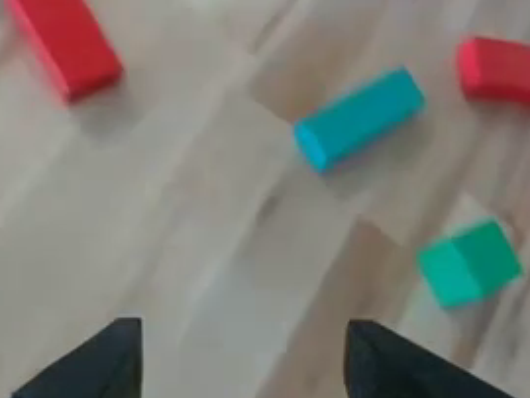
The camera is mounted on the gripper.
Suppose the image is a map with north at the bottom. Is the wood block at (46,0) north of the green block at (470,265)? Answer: no
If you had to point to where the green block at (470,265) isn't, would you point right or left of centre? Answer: left
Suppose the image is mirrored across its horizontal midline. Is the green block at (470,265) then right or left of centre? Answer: right
